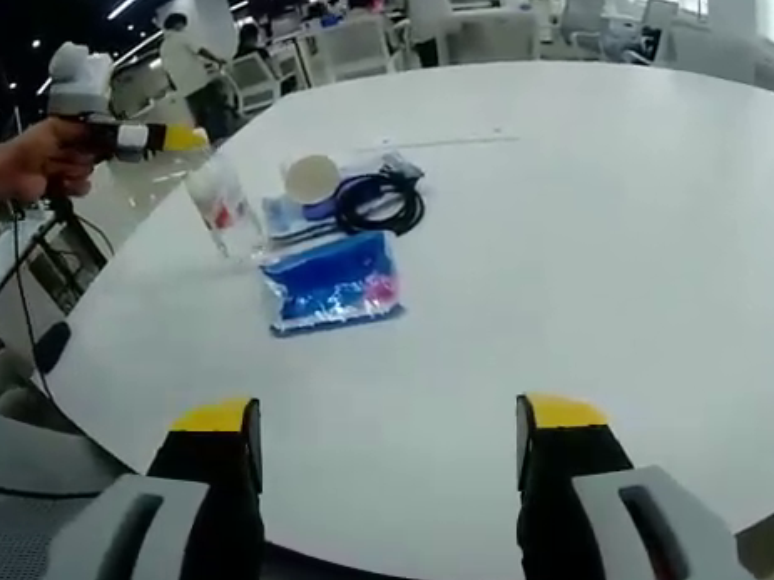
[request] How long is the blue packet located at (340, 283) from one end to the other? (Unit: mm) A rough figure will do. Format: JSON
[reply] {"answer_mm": 115}
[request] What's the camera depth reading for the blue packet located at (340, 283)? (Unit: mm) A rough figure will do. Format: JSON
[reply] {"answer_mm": 314}
